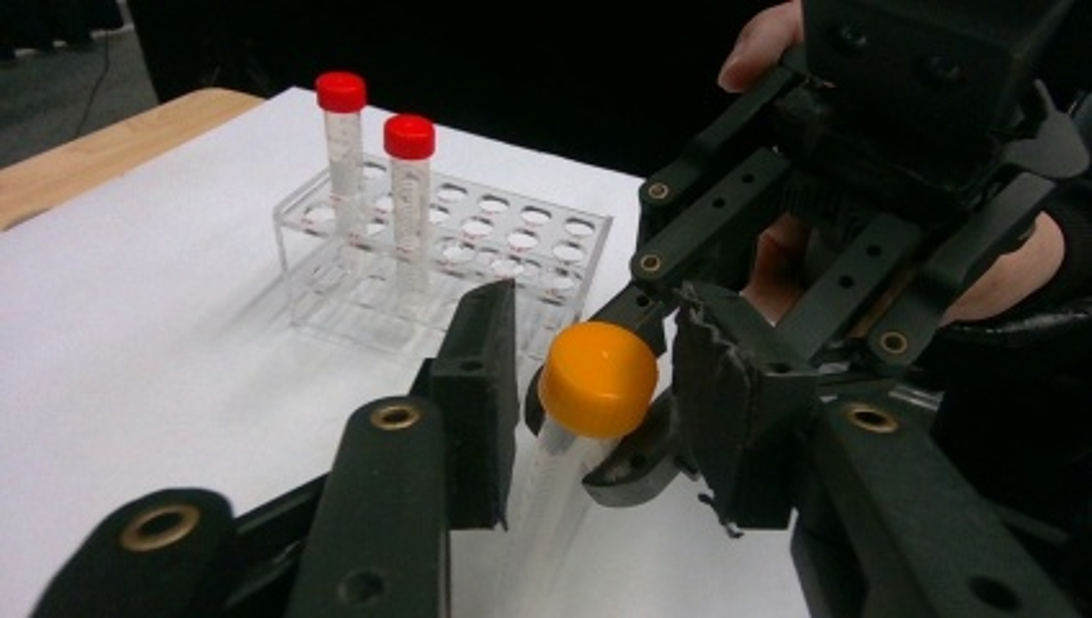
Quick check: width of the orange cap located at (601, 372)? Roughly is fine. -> 2 cm.
